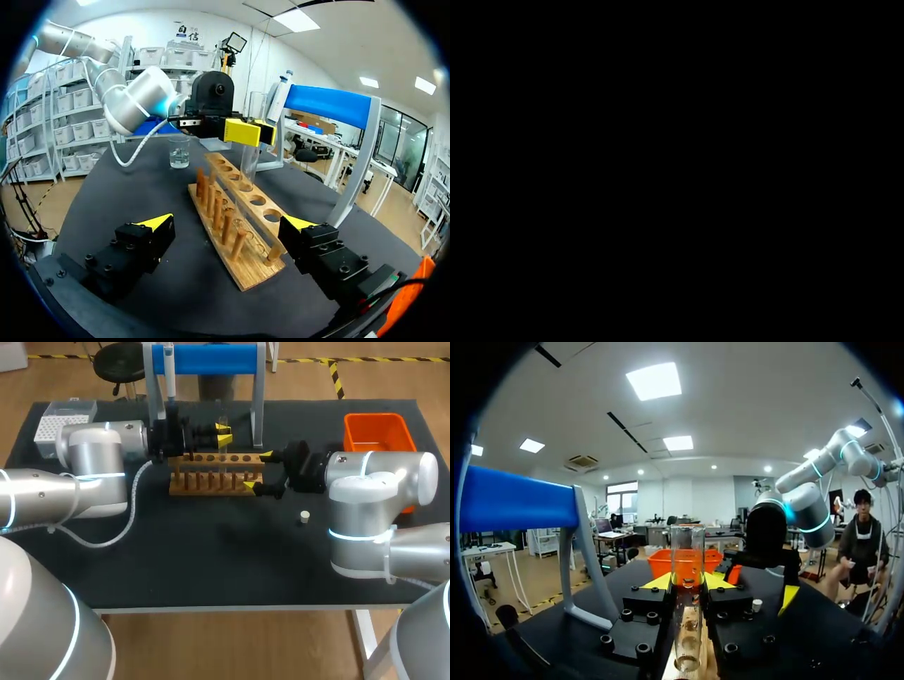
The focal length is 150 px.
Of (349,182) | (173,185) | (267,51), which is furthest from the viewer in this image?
(267,51)

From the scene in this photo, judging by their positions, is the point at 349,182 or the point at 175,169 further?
the point at 175,169

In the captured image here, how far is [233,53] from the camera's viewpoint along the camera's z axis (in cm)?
151.4

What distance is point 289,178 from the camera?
425 mm

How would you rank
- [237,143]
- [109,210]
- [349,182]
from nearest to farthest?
[349,182]
[109,210]
[237,143]

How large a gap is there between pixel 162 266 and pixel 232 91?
0.288 m

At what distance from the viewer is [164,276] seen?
137mm

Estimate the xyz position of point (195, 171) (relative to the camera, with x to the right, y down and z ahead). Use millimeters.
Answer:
(-90, 19, 409)

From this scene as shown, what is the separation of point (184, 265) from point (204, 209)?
109 millimetres

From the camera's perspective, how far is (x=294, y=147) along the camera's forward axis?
9.768ft

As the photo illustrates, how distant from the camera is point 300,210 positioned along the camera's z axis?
28.6 cm

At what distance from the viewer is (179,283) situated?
0.431ft

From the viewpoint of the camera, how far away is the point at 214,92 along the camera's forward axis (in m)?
0.213

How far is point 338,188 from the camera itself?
181.9 cm

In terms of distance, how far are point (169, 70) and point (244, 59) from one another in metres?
1.424

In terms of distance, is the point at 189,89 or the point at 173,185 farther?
the point at 189,89

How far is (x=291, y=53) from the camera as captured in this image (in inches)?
98.44

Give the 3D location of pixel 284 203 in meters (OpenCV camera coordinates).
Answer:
(0.128, 0.088, 0.312)

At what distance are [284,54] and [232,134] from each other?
356.5 centimetres

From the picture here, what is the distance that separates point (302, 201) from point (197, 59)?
1.880 m

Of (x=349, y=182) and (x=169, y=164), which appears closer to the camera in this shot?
(x=349, y=182)

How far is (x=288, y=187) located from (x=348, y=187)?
0.200 metres

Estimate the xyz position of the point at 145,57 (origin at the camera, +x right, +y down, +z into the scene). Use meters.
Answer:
(-0.937, -1.220, 1.166)
